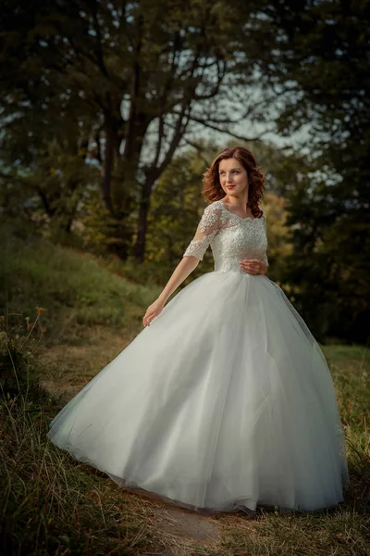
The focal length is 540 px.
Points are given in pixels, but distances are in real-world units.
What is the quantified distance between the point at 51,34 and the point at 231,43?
461 cm

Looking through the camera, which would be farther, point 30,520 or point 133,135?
point 133,135

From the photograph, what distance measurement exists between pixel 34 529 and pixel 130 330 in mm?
6062

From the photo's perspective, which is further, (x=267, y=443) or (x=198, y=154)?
(x=198, y=154)

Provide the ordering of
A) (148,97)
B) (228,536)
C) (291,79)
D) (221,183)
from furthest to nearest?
(148,97)
(291,79)
(221,183)
(228,536)

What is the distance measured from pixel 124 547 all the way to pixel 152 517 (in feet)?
1.46

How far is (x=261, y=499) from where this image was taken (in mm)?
3240

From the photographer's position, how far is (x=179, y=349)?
3.37 metres

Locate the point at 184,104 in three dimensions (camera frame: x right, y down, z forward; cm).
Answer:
(-1, -496, 1545)

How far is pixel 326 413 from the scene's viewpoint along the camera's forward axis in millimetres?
3566

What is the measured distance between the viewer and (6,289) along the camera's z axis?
323 inches

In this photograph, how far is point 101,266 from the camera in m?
13.3

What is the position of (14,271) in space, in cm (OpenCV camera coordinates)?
(-285, -10, 902)

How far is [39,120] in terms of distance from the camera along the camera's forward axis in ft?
37.0

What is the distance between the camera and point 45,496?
109 inches

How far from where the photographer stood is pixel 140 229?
52.0ft

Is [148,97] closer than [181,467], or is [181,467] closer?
[181,467]

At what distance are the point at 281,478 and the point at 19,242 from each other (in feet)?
30.2

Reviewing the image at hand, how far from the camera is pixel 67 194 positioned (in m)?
18.6

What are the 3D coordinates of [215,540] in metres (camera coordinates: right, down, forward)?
(0.17, 1.44, 2.97)

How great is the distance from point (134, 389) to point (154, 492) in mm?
616

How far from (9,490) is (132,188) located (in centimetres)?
1345

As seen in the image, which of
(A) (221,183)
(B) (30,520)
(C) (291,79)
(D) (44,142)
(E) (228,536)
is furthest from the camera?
(D) (44,142)
